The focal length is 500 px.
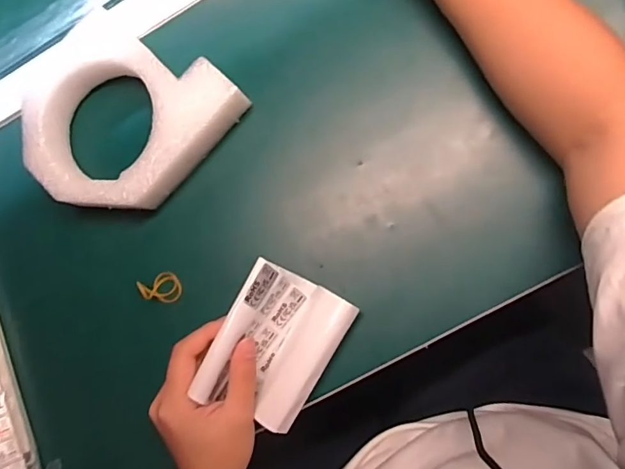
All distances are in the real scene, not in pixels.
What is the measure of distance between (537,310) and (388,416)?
181 millimetres

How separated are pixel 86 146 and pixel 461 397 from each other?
1.407 feet

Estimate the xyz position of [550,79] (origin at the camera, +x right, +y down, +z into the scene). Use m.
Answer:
(0.155, -0.101, 0.325)

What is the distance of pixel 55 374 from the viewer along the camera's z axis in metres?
0.441

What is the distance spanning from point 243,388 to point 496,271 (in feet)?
0.681

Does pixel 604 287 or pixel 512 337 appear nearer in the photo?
pixel 604 287

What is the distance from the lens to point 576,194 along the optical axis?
0.327 m

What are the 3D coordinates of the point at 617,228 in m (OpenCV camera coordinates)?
(0.169, -0.003, 0.276)

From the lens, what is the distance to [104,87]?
44.2 centimetres

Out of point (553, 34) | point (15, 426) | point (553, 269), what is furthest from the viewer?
point (15, 426)

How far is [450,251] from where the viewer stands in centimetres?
38.5

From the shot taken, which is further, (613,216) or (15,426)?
(15,426)

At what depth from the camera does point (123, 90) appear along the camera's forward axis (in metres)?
0.453

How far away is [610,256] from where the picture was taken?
0.896 ft

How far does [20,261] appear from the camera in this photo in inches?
18.12

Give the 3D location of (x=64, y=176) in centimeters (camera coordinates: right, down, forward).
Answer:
(-19.9, -4.7, 40.0)

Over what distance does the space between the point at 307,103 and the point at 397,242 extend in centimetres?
13.7

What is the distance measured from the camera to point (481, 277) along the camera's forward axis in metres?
0.381

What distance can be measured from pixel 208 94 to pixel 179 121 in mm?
31

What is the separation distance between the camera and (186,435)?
1.118ft

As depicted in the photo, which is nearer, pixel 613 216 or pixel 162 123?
pixel 613 216

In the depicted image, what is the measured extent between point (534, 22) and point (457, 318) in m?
0.214

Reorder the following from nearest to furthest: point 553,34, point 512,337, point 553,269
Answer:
point 553,34 < point 553,269 < point 512,337
